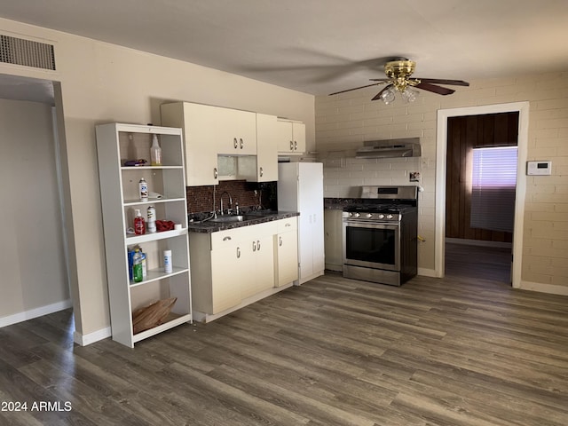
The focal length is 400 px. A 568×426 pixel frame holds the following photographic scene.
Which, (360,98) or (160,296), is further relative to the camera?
(360,98)

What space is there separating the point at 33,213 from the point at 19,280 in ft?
2.23

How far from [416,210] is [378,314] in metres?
1.84

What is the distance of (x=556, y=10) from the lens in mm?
2676

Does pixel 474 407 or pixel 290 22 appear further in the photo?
pixel 290 22

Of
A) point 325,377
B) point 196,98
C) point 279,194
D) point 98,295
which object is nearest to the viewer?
point 325,377

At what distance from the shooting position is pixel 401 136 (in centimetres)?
537

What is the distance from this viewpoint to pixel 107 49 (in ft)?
11.1

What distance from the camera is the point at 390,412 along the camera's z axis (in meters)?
2.41

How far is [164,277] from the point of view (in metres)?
3.62

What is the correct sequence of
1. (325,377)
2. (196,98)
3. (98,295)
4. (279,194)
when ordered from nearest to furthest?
(325,377) → (98,295) → (196,98) → (279,194)

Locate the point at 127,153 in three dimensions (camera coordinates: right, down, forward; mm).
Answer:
(-1403, -529, 3584)

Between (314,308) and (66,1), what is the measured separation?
333 cm

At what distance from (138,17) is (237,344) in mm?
2600

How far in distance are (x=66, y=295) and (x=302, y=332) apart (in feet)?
8.80

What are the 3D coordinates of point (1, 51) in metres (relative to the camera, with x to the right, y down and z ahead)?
(-1.95, -1.11, 2.75)

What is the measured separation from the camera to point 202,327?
373 cm

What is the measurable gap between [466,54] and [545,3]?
123 cm

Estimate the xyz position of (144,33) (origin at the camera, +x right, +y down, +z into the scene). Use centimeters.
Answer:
(-109, -140, 311)

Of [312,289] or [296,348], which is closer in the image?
[296,348]

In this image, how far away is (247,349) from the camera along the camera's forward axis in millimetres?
3271

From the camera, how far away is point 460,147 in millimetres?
7152

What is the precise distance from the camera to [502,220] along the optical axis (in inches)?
273
